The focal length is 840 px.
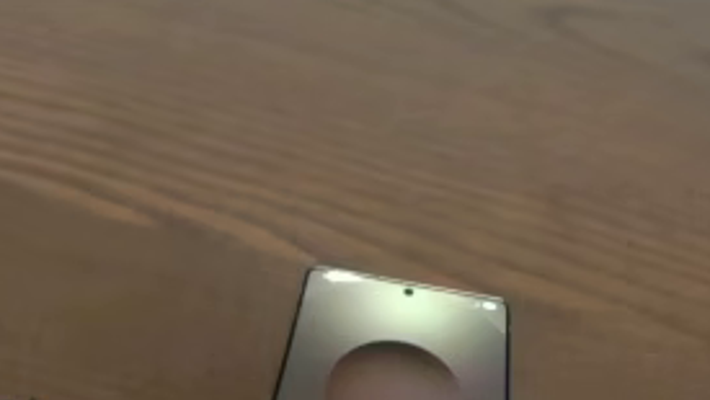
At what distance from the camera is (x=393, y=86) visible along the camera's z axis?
16.90 inches

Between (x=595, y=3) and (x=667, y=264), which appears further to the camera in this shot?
(x=595, y=3)

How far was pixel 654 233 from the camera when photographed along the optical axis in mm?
374

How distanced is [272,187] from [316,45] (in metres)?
0.118

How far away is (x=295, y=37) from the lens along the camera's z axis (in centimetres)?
44.8

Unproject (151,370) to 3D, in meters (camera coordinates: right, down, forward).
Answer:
(-0.065, 0.055, 0.286)

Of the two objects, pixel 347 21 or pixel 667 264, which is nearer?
pixel 667 264

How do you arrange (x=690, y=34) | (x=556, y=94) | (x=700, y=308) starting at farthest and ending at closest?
(x=690, y=34) > (x=556, y=94) > (x=700, y=308)

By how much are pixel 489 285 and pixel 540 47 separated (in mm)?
203

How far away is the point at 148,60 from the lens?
411 millimetres

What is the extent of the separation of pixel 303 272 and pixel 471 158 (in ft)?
0.365

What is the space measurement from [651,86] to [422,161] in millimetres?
173

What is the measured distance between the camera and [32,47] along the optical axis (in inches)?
15.98

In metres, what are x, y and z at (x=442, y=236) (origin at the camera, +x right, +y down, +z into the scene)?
(0.038, 0.015, 0.353)

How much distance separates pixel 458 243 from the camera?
350 millimetres

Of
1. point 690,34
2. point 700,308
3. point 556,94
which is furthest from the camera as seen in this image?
point 690,34

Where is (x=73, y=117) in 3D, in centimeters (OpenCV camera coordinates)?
(-11.7, -3.6, 37.3)

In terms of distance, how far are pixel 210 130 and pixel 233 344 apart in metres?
0.118

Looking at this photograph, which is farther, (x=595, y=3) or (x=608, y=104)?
(x=595, y=3)

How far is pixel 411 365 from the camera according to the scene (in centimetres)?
29.6

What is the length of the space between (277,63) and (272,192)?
98mm

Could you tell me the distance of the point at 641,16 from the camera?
21.10 inches

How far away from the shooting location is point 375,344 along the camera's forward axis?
11.54 inches
